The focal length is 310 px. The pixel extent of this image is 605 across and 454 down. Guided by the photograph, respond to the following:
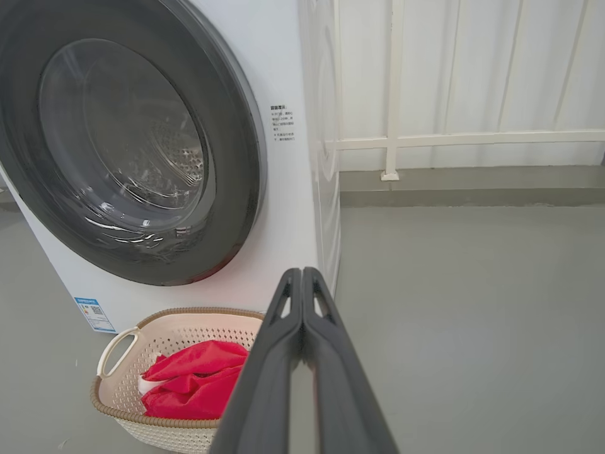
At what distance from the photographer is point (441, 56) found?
1277 millimetres

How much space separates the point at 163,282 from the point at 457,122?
52.72 inches

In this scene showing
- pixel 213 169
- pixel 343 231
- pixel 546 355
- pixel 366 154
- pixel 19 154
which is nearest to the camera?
pixel 213 169

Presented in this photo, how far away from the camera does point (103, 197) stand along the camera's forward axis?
23.73 inches

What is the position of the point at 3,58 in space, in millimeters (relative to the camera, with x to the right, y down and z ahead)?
(-450, -256, 444)

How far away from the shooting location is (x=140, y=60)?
43.8 cm

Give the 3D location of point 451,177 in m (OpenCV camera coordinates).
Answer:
(0.655, -0.216, 1.399)

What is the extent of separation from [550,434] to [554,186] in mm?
1037

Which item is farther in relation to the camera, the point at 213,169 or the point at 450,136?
the point at 450,136

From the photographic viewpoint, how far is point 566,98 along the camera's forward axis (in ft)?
3.992

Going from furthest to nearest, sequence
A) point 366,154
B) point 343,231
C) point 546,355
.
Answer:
point 366,154
point 343,231
point 546,355

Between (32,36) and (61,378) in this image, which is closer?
(32,36)

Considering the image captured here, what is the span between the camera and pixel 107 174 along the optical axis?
1.951 feet

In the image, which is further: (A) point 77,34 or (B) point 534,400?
(B) point 534,400

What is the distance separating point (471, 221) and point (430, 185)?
0.784 ft

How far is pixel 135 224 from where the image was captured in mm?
600

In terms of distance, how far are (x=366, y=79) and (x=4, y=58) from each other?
1.204m

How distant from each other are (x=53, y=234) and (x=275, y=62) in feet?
1.779

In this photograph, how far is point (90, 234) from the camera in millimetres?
574

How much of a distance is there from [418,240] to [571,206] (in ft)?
2.190

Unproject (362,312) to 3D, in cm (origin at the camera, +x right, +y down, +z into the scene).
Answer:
(15.6, 22.8, 80.4)

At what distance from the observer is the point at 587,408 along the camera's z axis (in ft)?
1.720

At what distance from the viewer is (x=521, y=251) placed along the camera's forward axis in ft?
3.240
